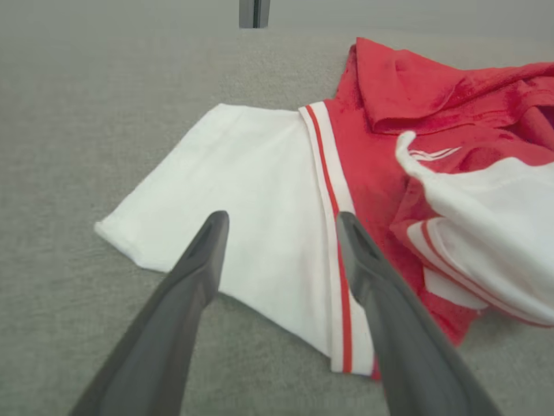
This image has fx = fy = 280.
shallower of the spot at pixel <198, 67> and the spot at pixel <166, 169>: The spot at pixel <166, 169>.
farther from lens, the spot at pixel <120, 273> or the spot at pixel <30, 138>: The spot at pixel <30, 138>.
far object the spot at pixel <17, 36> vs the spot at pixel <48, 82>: The spot at pixel <17, 36>.
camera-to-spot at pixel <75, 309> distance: 11 centimetres.
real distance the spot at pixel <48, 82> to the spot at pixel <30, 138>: 6 centimetres.
